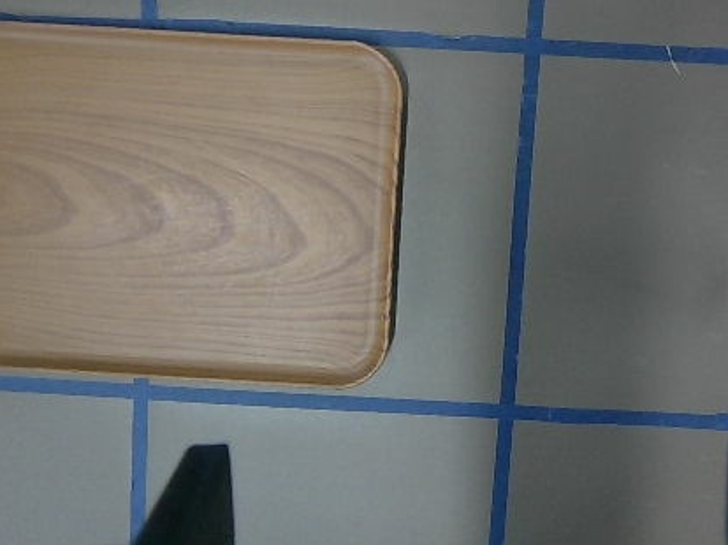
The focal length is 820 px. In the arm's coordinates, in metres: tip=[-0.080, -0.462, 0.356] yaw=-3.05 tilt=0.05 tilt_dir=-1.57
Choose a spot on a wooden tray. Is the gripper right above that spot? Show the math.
Wooden tray: pixel (162, 203)
Going straight down, the gripper lands at: (432, 224)
Offset right in the image ≈ -0.174 m
Offset up in the image ≈ 0.019 m
Image right, in the arm's axes = (cos(yaw), sin(yaw)) = (cos(-3.05), sin(-3.05)) = (-0.996, -0.091)
Image up, in the arm's axes = (-sin(yaw), cos(yaw)) = (0.091, -0.996)
Move = offset right × image right + offset up × image up = -0.174 × (-0.996, -0.091) + 0.019 × (0.091, -0.996) = (0.175, -0.003) m
Target = tip + move = (-0.080, -0.462) + (0.175, -0.003) = (0.095, -0.465) m
Length of the move = √(0.175² + (-0.003)²) = 0.175 m
Lined up (within 0.02 m)? 0.175 ≥ 0.02, so no
